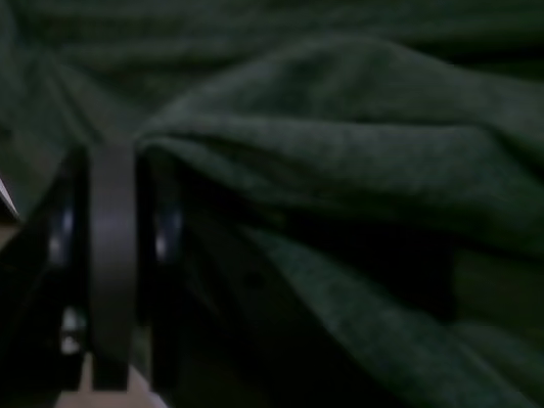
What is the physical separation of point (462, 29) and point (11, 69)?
196 mm

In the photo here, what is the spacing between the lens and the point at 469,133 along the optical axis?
0.15 m

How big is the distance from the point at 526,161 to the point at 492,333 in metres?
0.04

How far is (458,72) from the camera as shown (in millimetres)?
160

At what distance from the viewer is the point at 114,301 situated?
91mm

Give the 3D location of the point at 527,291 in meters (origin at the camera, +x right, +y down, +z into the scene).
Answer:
(0.062, 0.023, 0.161)

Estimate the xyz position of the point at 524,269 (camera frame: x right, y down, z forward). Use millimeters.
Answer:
(61, 17, 161)

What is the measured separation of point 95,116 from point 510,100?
0.516 ft

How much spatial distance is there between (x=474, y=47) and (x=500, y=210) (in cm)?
5.4

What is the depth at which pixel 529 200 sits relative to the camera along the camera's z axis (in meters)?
0.15

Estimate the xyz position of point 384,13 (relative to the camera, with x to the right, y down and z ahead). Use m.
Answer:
(0.032, -0.059, 0.192)

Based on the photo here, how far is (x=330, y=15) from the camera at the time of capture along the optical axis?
20.0 cm

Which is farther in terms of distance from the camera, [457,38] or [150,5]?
[150,5]

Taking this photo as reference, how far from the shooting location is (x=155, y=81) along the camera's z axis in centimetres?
23.1

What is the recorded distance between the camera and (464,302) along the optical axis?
0.17 m

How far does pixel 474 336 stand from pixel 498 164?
4.6 centimetres

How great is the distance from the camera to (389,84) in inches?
6.27

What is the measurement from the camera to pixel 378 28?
7.57 inches

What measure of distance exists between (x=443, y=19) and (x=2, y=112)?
0.20 metres
